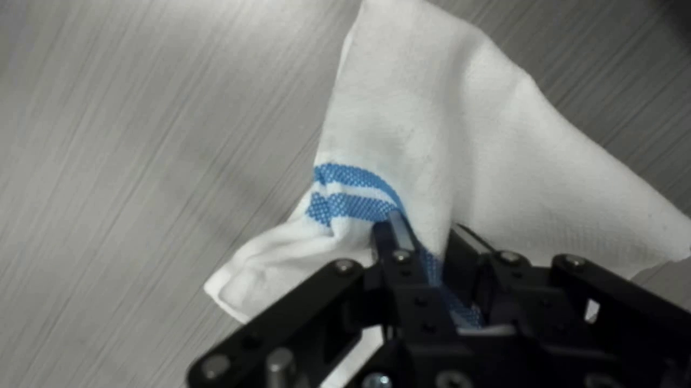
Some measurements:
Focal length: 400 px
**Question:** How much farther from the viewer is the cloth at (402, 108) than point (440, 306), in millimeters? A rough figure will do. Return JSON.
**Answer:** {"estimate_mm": 47}

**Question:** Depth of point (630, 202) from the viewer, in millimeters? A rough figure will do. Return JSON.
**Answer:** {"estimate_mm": 139}

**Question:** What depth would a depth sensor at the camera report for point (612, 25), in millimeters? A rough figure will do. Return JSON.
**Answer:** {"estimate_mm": 144}

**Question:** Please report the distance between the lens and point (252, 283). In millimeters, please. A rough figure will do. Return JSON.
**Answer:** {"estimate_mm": 172}

